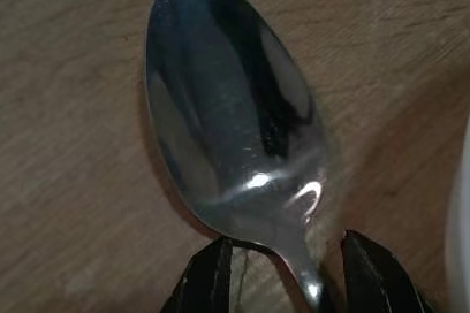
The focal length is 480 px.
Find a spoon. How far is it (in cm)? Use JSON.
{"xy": [240, 134], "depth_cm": 10.1}
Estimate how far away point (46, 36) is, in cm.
11.0
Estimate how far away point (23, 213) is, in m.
0.100
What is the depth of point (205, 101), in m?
0.111
